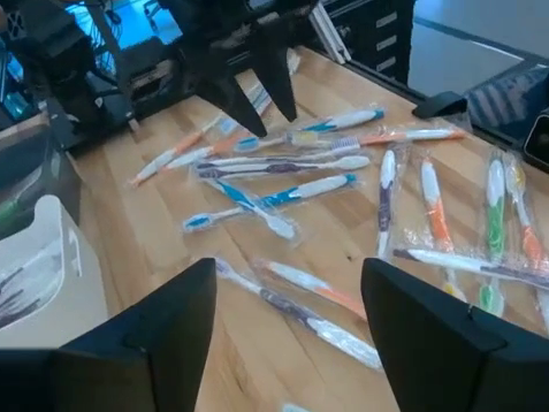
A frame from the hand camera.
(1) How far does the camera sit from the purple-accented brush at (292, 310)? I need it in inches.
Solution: 11.8 inches.
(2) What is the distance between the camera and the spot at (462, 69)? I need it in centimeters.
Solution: 200.0 centimeters.
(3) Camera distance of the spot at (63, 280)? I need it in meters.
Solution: 0.268 meters.
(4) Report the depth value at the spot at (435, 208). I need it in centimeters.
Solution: 34.3 centimeters.
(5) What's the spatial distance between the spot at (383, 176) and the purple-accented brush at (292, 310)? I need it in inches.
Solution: 6.6 inches.
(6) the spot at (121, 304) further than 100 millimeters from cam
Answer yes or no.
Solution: Yes.
